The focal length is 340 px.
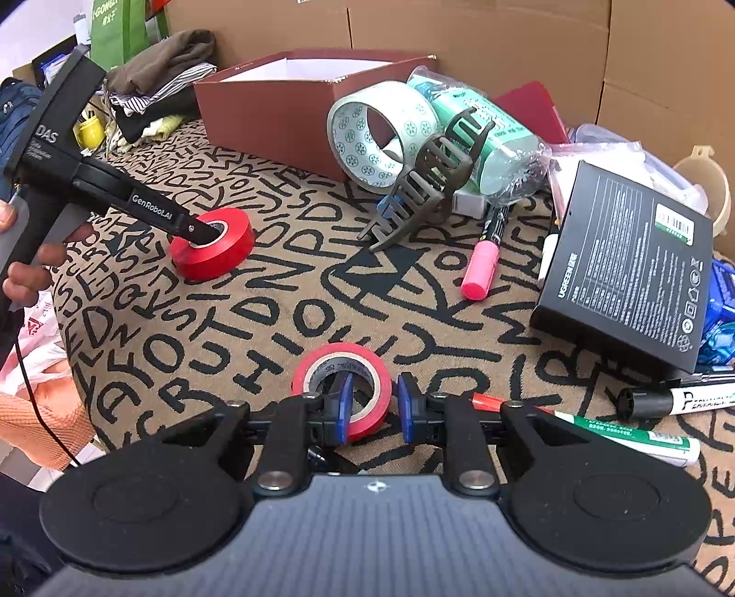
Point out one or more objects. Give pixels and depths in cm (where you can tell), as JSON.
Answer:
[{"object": "smaller red tape roll", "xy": [381, 386], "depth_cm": 13.7}, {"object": "bagged green bottle", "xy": [502, 145], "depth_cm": 21.2}, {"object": "clear patterned tape roll", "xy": [368, 133]}, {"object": "black carton", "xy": [630, 262], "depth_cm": 14.4}, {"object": "pink marker", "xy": [483, 267], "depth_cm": 21.2}]

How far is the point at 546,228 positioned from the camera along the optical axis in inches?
10.03

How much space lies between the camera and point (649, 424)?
0.455 feet

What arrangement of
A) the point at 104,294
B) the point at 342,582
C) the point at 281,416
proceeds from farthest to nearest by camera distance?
1. the point at 104,294
2. the point at 281,416
3. the point at 342,582

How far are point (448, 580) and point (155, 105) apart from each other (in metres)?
0.771

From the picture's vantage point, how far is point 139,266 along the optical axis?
0.264 meters

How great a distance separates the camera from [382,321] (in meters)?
0.205

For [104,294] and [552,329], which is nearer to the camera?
[552,329]

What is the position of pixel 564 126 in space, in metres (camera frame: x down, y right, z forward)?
(-0.195, 0.210, 0.309)

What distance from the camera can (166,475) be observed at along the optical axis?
0.165 feet

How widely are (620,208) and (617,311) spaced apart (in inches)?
2.37

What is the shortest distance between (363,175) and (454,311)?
16.1cm

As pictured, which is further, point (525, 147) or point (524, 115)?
point (524, 115)

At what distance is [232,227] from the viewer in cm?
25.6

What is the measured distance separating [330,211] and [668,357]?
0.911 feet

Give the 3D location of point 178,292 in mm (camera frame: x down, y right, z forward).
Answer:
(-6, -157, 237)

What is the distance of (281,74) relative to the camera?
1.570ft

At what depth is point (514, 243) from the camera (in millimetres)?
245
